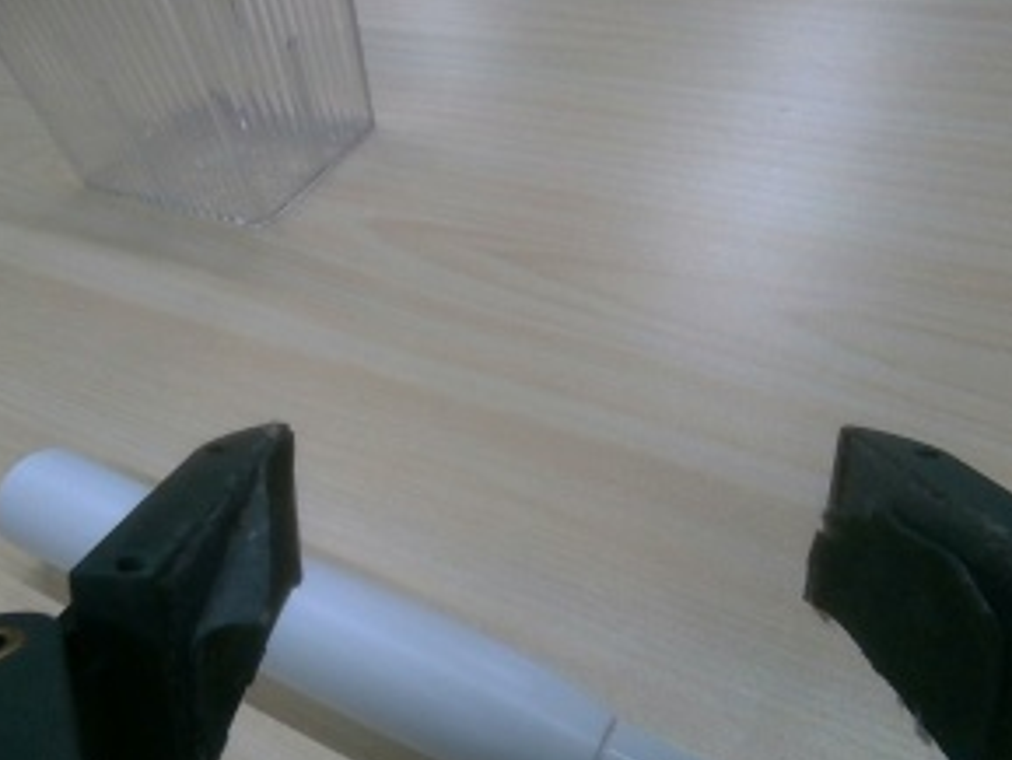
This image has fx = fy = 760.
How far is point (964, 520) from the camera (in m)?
0.07
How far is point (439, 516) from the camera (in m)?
0.19
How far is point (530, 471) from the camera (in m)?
0.19
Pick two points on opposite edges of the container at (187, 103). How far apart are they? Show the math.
Real span ~ 12.3 cm
Opposite edges: (36, 110), (372, 110)
Span in the image = 372 - 36 = 336 px
